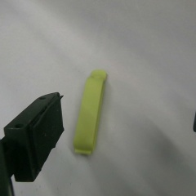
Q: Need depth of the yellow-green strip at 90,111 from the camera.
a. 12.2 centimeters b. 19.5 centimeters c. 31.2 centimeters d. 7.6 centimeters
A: a
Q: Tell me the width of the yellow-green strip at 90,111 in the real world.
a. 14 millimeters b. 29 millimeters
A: a
